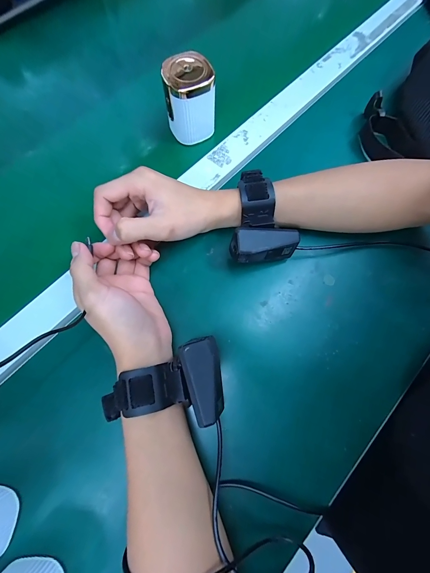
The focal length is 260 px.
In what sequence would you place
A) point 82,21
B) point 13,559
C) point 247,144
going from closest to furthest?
point 13,559 → point 247,144 → point 82,21

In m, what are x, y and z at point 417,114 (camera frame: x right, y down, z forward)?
(0.248, -0.210, 0.313)

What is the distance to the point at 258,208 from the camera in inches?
10.36

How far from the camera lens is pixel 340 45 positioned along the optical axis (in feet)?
1.263

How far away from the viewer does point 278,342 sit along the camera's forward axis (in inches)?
10.70

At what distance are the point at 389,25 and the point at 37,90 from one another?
0.638 m

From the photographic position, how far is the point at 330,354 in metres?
0.265

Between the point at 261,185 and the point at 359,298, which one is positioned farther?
the point at 359,298

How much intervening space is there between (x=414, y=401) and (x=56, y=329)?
36.7 centimetres

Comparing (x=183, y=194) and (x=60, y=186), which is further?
(x=60, y=186)

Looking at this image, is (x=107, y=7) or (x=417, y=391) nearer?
(x=417, y=391)

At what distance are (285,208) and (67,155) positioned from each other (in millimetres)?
589

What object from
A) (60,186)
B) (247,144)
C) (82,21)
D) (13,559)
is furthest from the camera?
(60,186)

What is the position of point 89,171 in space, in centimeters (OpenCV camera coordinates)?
(-31.6, -28.9, 64.4)

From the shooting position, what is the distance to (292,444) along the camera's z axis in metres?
0.245

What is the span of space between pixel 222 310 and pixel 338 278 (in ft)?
0.449

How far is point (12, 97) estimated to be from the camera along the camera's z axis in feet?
1.640

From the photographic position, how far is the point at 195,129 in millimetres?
320

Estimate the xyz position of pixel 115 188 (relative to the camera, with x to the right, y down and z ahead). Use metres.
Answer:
(-0.089, -0.087, 0.229)

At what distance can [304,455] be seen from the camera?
24.1 cm

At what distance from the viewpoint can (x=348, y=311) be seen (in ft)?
0.912

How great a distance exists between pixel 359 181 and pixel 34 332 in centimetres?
36.5

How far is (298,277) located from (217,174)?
0.161m
